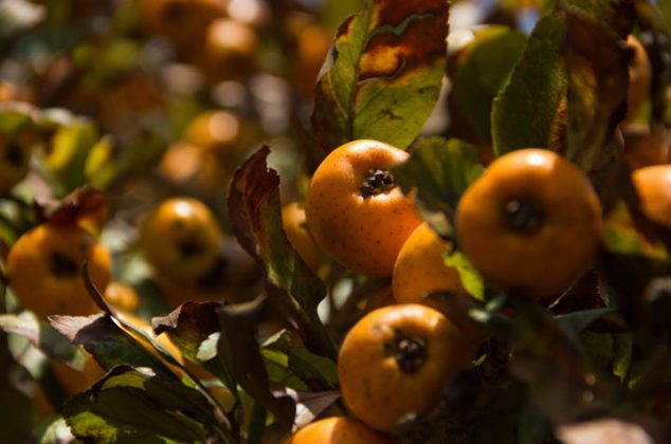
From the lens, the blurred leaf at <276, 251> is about 25.3 cm away.
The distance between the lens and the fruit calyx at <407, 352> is 22.3 cm.
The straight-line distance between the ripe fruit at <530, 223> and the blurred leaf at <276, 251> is 6.0 cm.
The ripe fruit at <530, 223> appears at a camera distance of 20.6 cm.
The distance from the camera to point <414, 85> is 27.6 cm.
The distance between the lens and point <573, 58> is 22.5 cm.
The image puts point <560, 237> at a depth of 20.6 cm.
